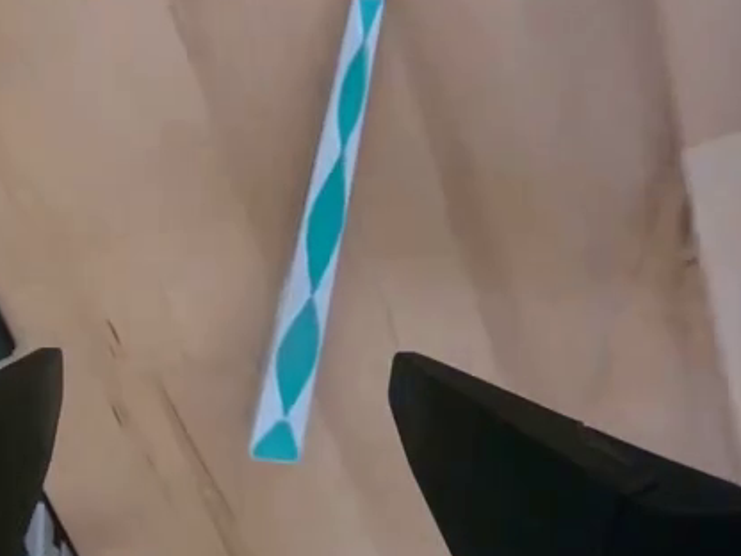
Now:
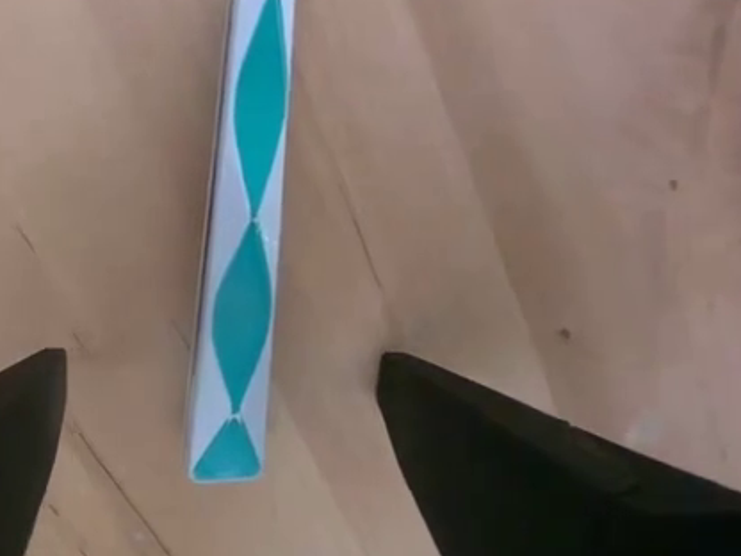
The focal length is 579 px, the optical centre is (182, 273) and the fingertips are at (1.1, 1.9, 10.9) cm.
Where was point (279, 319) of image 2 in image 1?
[322, 359]
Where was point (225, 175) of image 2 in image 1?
[296, 266]
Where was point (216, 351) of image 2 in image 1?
[276, 374]
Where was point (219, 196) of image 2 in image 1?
[291, 277]
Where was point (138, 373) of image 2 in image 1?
[221, 378]
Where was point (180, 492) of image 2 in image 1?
[241, 465]
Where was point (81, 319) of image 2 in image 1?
[186, 336]
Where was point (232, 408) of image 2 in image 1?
[283, 413]
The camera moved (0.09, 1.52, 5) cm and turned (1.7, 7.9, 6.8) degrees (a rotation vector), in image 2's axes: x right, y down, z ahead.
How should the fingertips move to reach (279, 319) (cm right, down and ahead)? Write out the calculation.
Match in image 1: (322, 359)
Lens distortion: small
Without the rotation = (322, 359) rotated by (-1.7, -7.9, -6.8) degrees = (250, 362)
Shift in y = 362 - 319 = 43 px
Pixels from centre = 362 - 273 = 89 px
Depth = (focal length · move down - pixels from centre · move ahead) / shift = (579 · 1.52 - 89 · 5) / 43 = (880.08 - 445) / 43 = 435.08 / 43 = 10.1 cm
Right of the camera = (x - centre x) · depth / focal length = (279 - 182) · 10.1 / 579 = 1.7 cm
Down from the camera = (y - centre y) · depth / focal length = (319 - 273) · 10.1 / 579 = 0.8 cm
From the fingertips = (right, down, depth) - fingertips = (1.7, 0.8, 10.1) - (1.1, 1.9, 10.9) = (0.6, -1.1, -0.8) cm
Would the fingertips close on that exact spot? maybe
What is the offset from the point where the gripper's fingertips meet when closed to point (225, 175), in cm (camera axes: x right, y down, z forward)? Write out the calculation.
Match in image 1: (296, 266)
Lens distortion: small
Without the rotation = (296, 266) rotated by (-1.7, -7.9, -6.8) degrees = (214, 275)
Shift in y = 275 - 175 = 100 px
Pixels from centre = 275 - 273 = 2 px
Depth = (focal length · move down - pixels from centre · move ahead) / shift = (579 · 1.52 - 2 · 5) / 100 = (880.08 - 10) / 100 = 870.08 / 100 = 8.7 cm
Right of the camera = (x - centre x) · depth / focal length = (225 - 182) · 8.7 / 579 = 0.6 cm
Down from the camera = (y - centre y) · depth / focal length = (175 - 273) · 8.7 / 579 = -1.5 cm
From the fingertips = (right, down, depth) - fingertips = (0.6, -1.5, 8.7) - (1.1, 1.9, 10.9) = (-0.5, -3.4, -2.2) cm
Would the fingertips close on that exact spot? no
